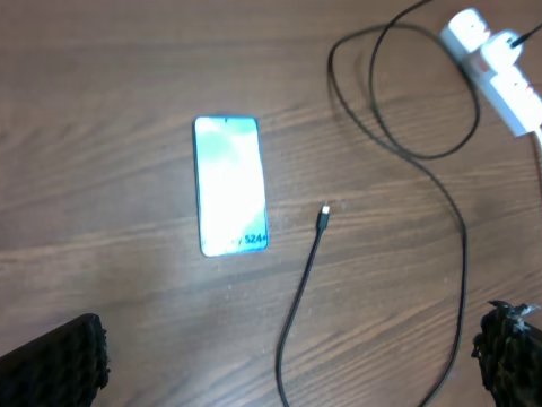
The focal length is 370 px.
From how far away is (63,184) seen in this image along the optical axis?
0.384 meters

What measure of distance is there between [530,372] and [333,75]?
1.522ft

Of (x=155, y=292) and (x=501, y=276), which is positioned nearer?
(x=155, y=292)

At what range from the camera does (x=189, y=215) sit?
411 millimetres

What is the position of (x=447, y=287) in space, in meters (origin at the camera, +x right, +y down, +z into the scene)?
(0.236, 0.112, 0.480)

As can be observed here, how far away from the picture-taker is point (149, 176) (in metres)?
0.406

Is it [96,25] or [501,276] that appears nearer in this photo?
[96,25]

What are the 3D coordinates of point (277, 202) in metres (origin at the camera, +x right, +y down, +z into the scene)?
(0.008, -0.001, 0.438)

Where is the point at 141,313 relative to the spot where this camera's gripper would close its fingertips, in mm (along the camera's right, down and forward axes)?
(-135, 80, 287)

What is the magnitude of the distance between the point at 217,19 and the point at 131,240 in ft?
0.944

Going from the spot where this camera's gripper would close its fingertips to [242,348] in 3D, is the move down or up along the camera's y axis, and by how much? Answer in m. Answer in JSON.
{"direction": "down", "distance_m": 0.125}

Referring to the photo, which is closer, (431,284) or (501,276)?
(431,284)

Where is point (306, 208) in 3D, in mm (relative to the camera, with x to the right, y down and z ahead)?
(43, 6, 447)

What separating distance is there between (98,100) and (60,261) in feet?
0.579

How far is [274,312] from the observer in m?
0.417

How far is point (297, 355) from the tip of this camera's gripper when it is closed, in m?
0.350

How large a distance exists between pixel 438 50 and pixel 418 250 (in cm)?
30.4

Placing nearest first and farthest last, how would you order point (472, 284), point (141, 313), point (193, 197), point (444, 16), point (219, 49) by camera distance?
point (141, 313) → point (193, 197) → point (219, 49) → point (472, 284) → point (444, 16)

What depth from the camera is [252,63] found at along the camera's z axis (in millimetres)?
461

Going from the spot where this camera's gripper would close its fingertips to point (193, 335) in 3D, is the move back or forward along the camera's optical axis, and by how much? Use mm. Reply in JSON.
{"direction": "forward", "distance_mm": 296}

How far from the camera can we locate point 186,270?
0.400 meters

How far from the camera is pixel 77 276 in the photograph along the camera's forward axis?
1.222 feet

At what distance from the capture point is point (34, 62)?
0.396 meters

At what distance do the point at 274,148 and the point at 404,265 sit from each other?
223mm

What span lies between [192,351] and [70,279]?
143 mm

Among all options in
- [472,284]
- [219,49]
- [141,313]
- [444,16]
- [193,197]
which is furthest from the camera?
[444,16]

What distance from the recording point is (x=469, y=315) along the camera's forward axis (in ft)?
1.578
